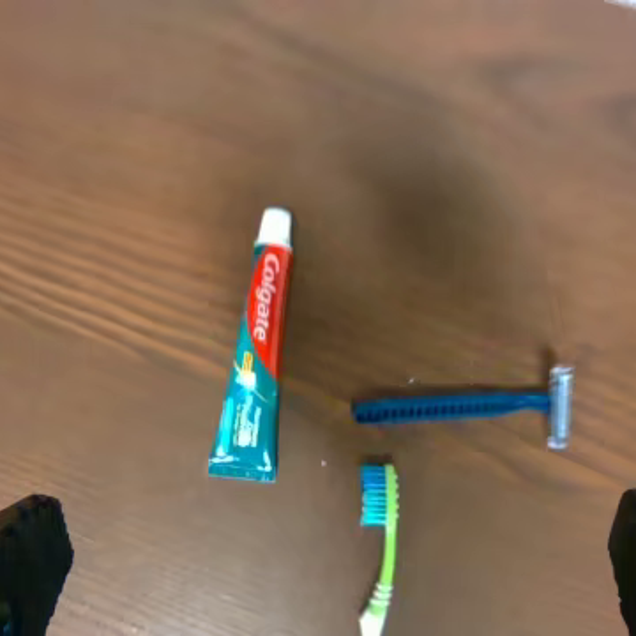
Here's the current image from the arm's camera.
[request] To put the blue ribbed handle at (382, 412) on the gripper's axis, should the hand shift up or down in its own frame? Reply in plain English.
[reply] In the gripper's frame, the vertical direction toward the blue ribbed handle at (382, 412) is down.
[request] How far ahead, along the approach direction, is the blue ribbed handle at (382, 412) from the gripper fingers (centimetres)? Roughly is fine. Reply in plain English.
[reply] Moving straight along its axis, the tool tip reaches the level of the blue ribbed handle at (382, 412) after 18 centimetres.
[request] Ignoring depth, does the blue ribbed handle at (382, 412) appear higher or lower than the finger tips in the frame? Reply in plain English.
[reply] In the frame, the blue ribbed handle at (382, 412) appears higher than the finger tips.
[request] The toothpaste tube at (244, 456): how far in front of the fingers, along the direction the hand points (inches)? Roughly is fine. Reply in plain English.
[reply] The approach-axis offset between the TCP and the toothpaste tube at (244, 456) is 6 inches.
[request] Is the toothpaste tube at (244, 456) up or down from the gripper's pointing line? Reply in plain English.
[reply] To aim directly at the toothpaste tube at (244, 456), the end effector must shift, in its own frame, down.
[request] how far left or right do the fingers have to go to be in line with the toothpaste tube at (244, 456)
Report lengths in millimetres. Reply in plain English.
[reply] The lateral offset of the toothpaste tube at (244, 456) from the gripper fingertips is 41 millimetres to the left.
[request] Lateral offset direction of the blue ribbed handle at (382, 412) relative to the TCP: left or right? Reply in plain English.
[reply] The blue ribbed handle at (382, 412) is positioned to the gripper's right.
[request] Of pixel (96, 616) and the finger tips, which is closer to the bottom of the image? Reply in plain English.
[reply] Pixel (96, 616) is closer to the bottom edge than the finger tips.
